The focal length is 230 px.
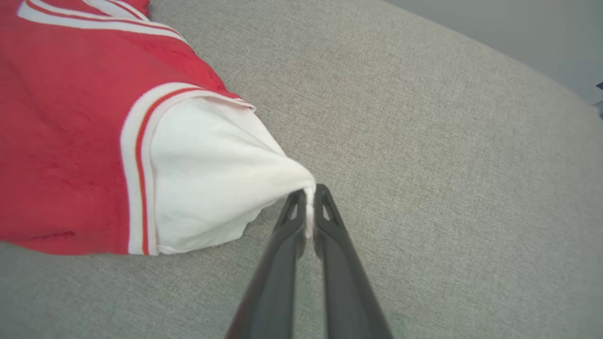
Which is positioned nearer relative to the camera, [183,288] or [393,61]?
[183,288]

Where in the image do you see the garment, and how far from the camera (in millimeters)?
(71, 141), 156 millimeters

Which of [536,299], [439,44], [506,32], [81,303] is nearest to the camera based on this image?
[81,303]

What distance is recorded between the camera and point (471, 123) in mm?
206

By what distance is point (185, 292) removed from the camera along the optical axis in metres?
0.149

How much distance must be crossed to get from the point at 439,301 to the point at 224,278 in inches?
5.90

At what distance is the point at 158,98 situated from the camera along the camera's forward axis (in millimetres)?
144

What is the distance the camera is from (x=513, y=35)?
1.159ft

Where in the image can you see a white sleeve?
[207,174]

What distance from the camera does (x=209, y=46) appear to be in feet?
0.654

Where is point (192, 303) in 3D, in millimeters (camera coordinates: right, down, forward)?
(-70, 88, 148)

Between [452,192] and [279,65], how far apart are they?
178mm

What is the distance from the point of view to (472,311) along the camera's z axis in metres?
0.160

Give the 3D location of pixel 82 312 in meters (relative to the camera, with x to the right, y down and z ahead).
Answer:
(-0.142, 0.095, 0.143)

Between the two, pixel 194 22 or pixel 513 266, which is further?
pixel 194 22

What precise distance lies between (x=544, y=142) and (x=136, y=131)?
1.131 ft

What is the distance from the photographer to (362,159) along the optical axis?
0.599ft

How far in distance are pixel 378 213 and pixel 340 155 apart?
5.3cm

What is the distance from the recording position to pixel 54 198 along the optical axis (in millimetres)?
150
